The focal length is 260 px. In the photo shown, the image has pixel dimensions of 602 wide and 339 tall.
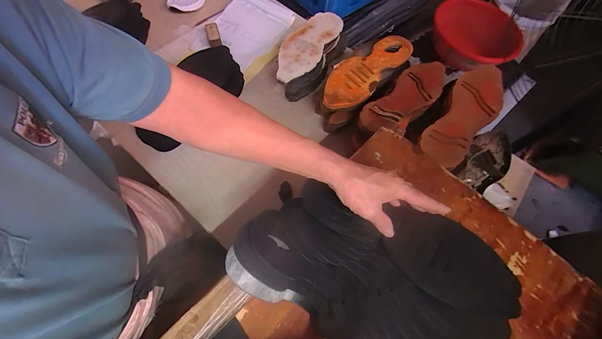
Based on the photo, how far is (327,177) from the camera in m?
0.34

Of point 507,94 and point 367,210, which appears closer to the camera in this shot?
point 367,210

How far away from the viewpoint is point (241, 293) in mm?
331

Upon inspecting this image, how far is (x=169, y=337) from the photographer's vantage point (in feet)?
1.02

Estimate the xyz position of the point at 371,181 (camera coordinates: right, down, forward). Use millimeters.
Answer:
(87, 15, 325)

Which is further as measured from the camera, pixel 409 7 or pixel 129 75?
pixel 409 7

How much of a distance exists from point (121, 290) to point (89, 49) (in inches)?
9.70

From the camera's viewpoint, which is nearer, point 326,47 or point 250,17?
point 326,47

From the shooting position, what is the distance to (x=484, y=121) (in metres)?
0.57

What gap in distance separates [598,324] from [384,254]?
1.011 feet

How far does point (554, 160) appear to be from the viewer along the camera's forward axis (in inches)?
60.04

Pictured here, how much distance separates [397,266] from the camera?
0.35m

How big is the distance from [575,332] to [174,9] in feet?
3.82

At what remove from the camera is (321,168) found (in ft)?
1.09

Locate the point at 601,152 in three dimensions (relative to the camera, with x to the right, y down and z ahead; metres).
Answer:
(1.565, -0.091, 1.363)

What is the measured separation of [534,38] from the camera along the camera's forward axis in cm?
130.5

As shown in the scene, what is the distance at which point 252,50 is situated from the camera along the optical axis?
0.80 metres

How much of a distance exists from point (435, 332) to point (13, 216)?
16.82 inches

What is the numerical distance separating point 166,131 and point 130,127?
0.36 meters

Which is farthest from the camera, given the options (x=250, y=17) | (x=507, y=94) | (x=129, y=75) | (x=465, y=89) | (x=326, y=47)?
(x=507, y=94)

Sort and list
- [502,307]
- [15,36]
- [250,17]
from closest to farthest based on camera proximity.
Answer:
[15,36], [502,307], [250,17]

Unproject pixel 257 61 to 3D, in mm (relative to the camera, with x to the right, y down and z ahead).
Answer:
(-132, -328, 797)

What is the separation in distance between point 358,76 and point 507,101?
3.674 feet
